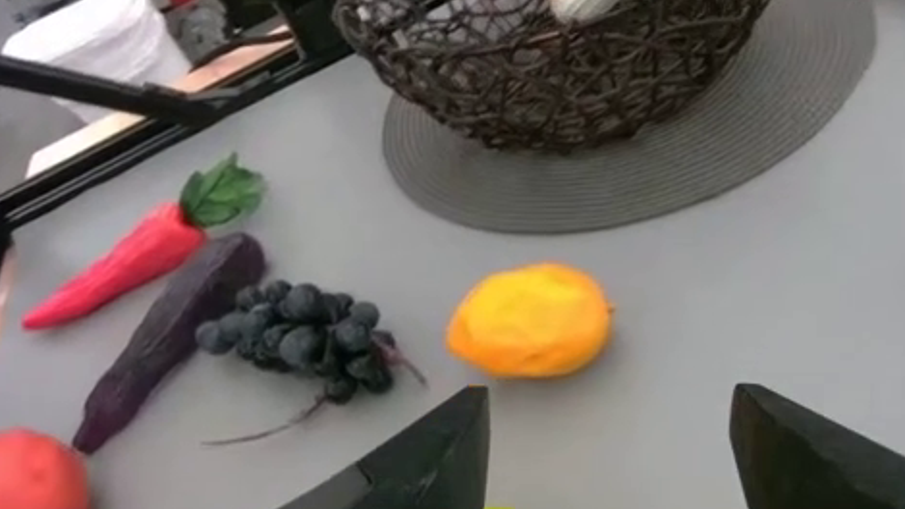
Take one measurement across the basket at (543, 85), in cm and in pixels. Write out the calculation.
Physical size: about 22.5 cm
Edge pixels: (357, 52), (736, 52)
Size in the image = 736 - 357 = 379 px
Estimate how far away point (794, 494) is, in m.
0.083
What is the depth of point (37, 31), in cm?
178.7
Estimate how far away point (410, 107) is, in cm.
50.9
